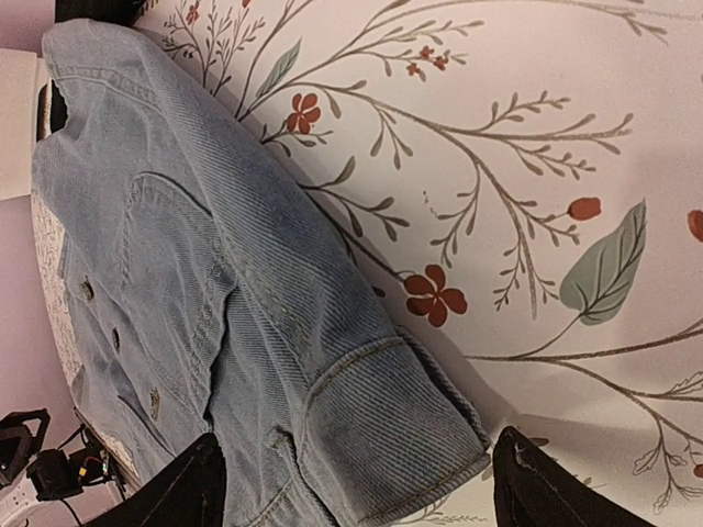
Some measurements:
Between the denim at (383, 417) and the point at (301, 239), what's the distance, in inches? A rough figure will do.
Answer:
2 inches or so.
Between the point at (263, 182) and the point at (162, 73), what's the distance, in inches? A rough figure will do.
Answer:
3 inches or so.
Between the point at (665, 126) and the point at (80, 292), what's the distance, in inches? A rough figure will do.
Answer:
17 inches or so.
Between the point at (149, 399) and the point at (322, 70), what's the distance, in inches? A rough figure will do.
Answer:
10 inches or so.
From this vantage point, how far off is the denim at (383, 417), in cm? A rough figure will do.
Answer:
Close to 9 centimetres.
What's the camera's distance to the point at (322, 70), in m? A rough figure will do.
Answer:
It's 0.12 metres away.
